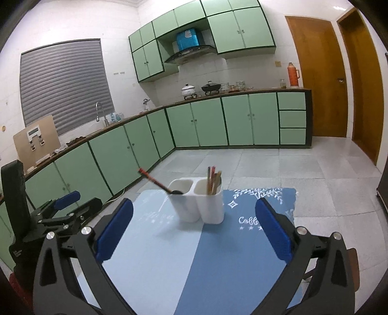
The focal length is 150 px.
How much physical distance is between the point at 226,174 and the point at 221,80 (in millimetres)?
1558

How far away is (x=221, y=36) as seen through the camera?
143.1cm

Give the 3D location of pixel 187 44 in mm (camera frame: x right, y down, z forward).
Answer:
(-95, -1760, 1790)

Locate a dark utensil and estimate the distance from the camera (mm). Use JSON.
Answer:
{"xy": [155, 182], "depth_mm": 368}

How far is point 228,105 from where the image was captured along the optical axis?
1.817 m

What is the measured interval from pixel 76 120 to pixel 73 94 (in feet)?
1.230

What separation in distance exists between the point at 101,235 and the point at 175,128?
2363 millimetres

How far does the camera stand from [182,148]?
2.495m

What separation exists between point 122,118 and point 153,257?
2.236m

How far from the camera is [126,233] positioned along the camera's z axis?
1.367 ft

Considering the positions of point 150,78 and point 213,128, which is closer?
point 213,128

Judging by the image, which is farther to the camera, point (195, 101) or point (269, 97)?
point (195, 101)

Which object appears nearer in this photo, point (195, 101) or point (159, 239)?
point (159, 239)

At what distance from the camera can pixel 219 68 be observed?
206.2cm

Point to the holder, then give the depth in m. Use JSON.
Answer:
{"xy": [200, 203], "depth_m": 0.372}

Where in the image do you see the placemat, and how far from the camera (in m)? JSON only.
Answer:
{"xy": [194, 266], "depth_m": 0.286}

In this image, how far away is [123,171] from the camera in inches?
63.49

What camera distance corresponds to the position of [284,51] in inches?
57.44

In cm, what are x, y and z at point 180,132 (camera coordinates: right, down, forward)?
(-21.9, -41.5, 235.1)

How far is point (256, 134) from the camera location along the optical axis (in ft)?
5.993
